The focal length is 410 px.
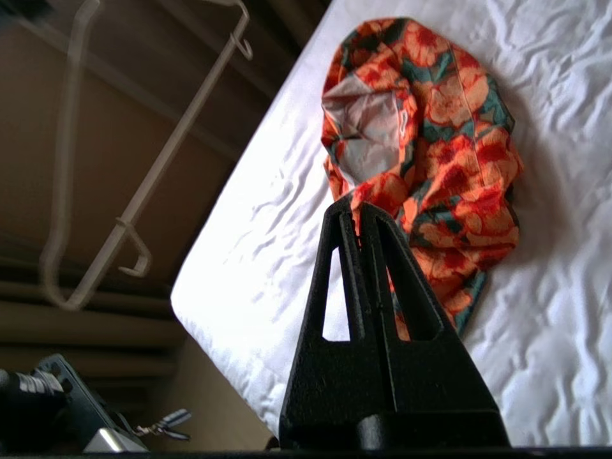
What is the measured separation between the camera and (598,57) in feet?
1.961

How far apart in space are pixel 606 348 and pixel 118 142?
63.09 inches

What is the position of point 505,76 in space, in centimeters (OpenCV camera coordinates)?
(34.1, -26.1, 67.9)

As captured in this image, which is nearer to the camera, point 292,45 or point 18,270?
point 18,270

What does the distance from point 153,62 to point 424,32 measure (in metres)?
1.156

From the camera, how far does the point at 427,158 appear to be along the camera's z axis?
27.45 inches

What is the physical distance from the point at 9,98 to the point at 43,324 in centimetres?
72.4

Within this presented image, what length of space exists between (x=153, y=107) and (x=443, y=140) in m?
1.275

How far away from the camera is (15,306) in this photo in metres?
1.340

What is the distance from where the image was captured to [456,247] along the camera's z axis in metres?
0.599

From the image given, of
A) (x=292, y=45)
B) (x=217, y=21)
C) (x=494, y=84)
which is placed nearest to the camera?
(x=494, y=84)

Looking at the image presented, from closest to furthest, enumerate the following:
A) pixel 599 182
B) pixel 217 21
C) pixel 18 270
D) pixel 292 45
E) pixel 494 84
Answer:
1. pixel 599 182
2. pixel 494 84
3. pixel 18 270
4. pixel 217 21
5. pixel 292 45

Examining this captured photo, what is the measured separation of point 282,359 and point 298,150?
431 millimetres

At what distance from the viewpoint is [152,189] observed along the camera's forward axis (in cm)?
166.3

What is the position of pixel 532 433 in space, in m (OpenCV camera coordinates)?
(0.294, 0.266, 0.510)

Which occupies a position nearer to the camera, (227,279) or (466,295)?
(466,295)

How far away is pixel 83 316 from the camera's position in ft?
4.823

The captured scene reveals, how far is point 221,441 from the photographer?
150.2 centimetres

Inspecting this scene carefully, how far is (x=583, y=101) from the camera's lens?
59.0 cm

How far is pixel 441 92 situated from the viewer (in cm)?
72.1

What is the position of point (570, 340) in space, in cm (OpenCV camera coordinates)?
(34.9, 14.7, 51.7)

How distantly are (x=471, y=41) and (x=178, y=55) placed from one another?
1228 mm

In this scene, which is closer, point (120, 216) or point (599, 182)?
point (599, 182)
